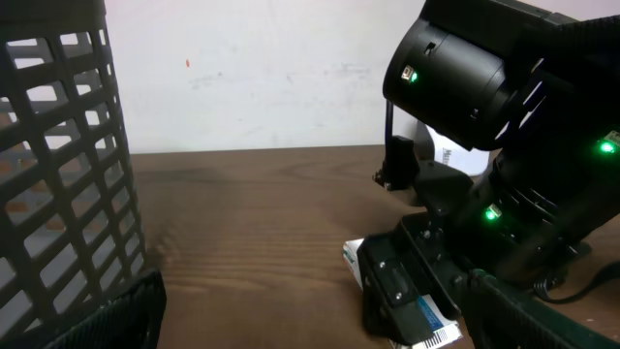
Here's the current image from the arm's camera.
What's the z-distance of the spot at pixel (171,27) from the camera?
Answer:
51.3 centimeters
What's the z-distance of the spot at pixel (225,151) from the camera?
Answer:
60.9 centimeters
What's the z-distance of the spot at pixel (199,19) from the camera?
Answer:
50.8 centimeters
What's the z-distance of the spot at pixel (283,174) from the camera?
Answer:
52.2 centimeters
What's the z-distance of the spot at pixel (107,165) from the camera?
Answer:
22.9 centimeters
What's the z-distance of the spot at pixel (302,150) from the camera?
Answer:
60.7 centimeters
